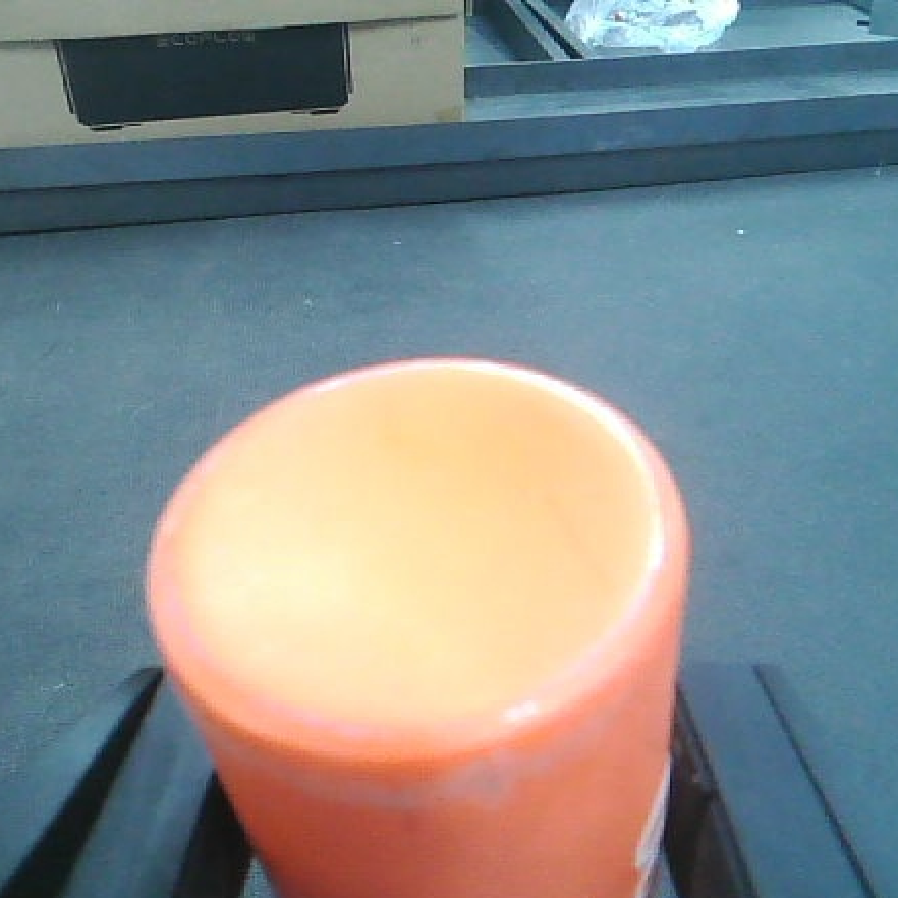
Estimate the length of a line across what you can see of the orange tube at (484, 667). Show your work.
Actual span ~ 4.3 cm
Endpoints: (165, 667), (677, 667)
Span in pixels = 677 - 165 = 512 px
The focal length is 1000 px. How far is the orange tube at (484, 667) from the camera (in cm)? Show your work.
Distance = focal length * actual span / span in pixels = 1000 * 4.3 / 512 = 8.4 cm
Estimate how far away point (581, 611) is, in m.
0.082
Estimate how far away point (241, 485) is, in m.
0.098
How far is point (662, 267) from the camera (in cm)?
84.9
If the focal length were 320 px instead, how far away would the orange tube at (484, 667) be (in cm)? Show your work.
Distance = focal length * actual span / span in pixels = 320 * 4.3 / 512 = 2.7 cm
